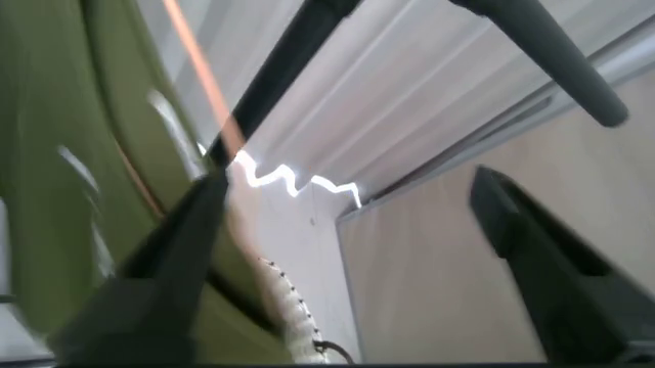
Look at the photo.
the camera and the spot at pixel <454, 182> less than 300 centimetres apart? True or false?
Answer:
True.
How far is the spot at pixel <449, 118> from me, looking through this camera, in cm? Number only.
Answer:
127.4
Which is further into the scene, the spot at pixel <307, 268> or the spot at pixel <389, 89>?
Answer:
spot at pixel <307, 268>
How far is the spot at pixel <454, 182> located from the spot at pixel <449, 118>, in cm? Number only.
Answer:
25.1
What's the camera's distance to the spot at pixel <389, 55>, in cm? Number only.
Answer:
98.8
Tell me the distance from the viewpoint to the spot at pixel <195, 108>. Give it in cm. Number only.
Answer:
109.1
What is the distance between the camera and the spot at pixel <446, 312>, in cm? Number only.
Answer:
115.4
